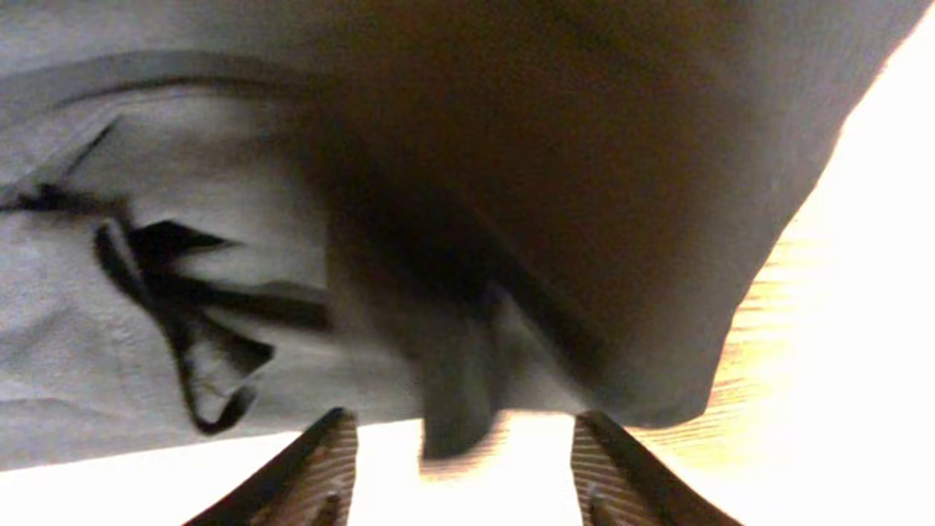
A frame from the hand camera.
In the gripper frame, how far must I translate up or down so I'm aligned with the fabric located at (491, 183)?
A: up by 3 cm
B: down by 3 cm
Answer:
A: up by 3 cm
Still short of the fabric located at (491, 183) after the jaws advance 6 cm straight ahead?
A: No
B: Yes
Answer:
B: Yes
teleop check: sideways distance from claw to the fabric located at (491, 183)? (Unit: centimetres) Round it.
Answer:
Right by 1 cm
